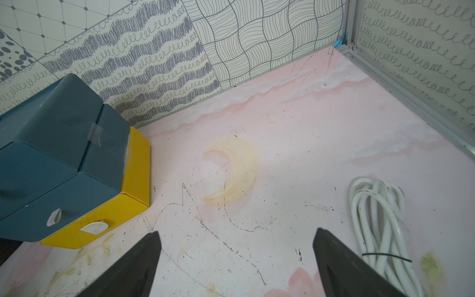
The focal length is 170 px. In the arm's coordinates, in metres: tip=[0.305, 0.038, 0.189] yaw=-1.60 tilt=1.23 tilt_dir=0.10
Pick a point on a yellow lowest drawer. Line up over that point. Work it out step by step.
Yellow lowest drawer: at (131, 202)
Where the gripper would land: (281, 279)
Gap right in the picture ≈ -0.265 m
Gap up in the picture ≈ 0.114 m
Picture right, in the arm's axes = (cos(yaw), sin(yaw)) = (cos(-1.60), sin(-1.60)) = (-0.029, -1.000)
Picture up, in the arm's axes = (-sin(yaw), cos(yaw)) = (1.000, -0.029)
Move = gap right × picture right + gap up × picture up = -0.265 × (-0.029, -1.000) + 0.114 × (1.000, -0.029) = (0.122, 0.262) m
Target = tip + move = (0.305, 0.038) + (0.122, 0.262) = (0.427, 0.300) m
Distance to move = √(0.122² + 0.262²) = 0.289 m
Lined up already (within 0.02 m)? 0.289 ≥ 0.02, so no
